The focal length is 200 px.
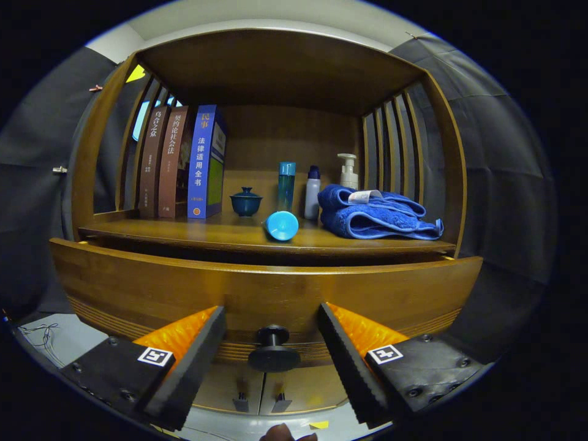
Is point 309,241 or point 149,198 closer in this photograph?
point 309,241

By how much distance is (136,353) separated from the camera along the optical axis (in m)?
0.046

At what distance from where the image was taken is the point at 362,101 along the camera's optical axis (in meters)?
0.423

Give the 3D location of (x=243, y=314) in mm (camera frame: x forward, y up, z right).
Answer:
(134, -83, -37)

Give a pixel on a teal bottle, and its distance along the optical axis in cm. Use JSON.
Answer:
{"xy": [286, 184], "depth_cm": 43.3}

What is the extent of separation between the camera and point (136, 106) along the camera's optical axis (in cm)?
21.6

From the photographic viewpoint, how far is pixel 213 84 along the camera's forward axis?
34.2cm

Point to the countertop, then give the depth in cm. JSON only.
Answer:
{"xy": [217, 236], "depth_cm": 21.0}

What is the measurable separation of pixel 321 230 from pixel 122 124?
3.767ft

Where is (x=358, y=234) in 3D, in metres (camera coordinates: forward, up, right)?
(0.250, -0.020, 0.084)

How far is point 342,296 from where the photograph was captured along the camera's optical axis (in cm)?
14.5

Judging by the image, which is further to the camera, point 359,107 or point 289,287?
point 359,107

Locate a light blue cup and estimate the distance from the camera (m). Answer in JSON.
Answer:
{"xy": [282, 225], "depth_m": 0.218}

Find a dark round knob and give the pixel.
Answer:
[272,349]

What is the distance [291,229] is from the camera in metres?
0.219

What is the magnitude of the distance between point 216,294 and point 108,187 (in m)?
1.046

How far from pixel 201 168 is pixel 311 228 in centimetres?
23.5

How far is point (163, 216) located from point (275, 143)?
1.174 feet

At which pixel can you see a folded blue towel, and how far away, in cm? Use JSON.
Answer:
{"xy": [373, 214], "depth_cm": 25.2}

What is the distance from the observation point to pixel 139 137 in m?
0.271

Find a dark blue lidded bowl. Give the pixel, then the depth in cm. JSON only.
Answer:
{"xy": [245, 202], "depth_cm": 40.0}

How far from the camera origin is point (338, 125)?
531 mm

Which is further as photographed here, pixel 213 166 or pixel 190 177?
pixel 213 166
